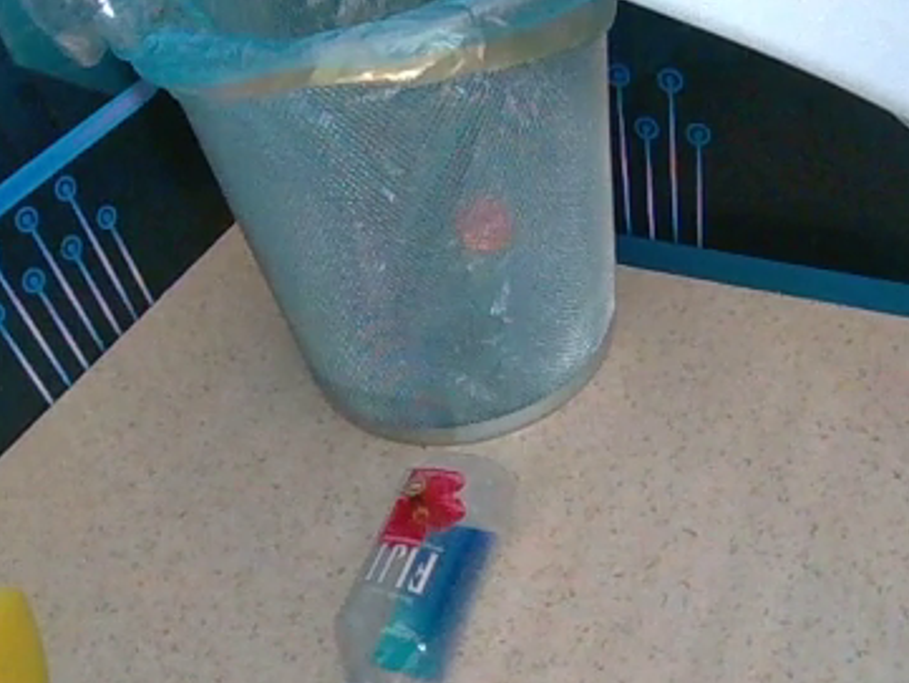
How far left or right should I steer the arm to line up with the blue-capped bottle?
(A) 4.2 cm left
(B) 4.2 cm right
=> (A) 4.2 cm left
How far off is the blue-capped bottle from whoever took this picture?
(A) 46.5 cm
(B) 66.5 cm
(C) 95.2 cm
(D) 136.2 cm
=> (A) 46.5 cm
